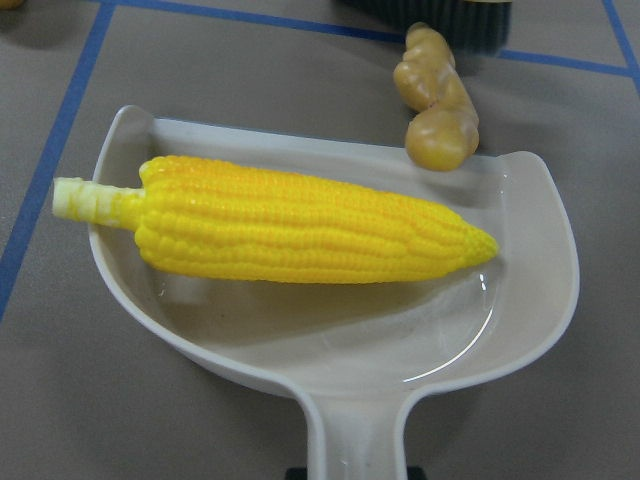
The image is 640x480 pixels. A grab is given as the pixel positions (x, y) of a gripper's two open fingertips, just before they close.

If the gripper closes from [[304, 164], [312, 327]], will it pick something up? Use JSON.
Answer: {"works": true}

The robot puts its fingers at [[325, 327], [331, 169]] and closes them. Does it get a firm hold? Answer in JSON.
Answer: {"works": true}

